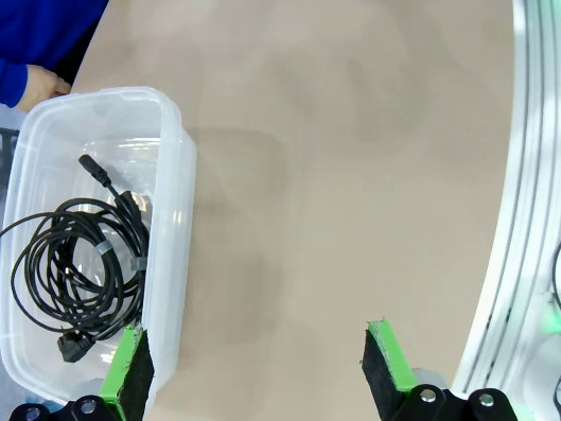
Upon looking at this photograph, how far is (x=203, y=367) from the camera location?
1.364 feet

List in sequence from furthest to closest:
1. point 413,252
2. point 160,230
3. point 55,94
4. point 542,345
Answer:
1. point 55,94
2. point 542,345
3. point 413,252
4. point 160,230

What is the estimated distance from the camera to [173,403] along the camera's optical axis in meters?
0.416

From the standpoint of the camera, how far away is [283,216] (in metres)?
0.421

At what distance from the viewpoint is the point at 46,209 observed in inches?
16.46

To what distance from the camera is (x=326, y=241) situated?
1.344ft

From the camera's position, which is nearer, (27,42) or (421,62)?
(421,62)

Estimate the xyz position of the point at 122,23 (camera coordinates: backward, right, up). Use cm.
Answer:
(-50.6, -23.6, 29.0)

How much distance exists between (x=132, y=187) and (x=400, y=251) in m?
0.325

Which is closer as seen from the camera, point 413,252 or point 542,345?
point 413,252

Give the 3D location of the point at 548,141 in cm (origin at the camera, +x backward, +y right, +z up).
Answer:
(-50.9, 43.5, 11.7)

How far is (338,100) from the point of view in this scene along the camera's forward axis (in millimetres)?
427

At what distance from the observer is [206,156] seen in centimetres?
44.8

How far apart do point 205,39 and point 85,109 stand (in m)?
0.187

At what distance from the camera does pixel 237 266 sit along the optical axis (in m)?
0.424

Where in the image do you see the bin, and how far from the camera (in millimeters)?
[170,175], 338 millimeters

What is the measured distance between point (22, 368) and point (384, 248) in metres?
0.439

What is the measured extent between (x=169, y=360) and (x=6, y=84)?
548 millimetres
